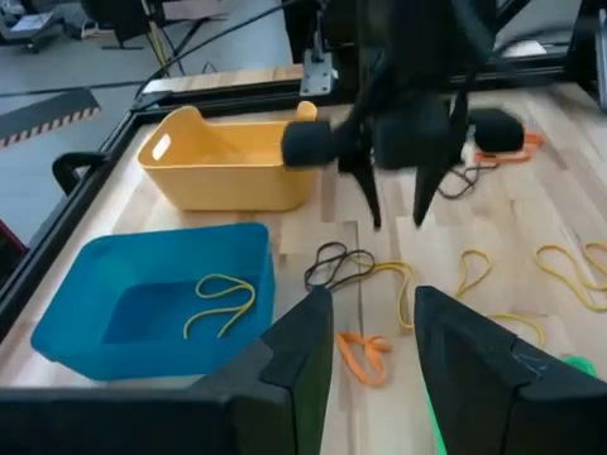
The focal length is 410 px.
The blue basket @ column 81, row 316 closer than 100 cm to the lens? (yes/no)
yes
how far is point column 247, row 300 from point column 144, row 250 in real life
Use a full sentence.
Point column 247, row 300 lies at a distance from point column 144, row 250 of about 11 cm.
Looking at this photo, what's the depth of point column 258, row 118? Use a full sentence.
The range from the camera to point column 258, row 118 is 68 cm.
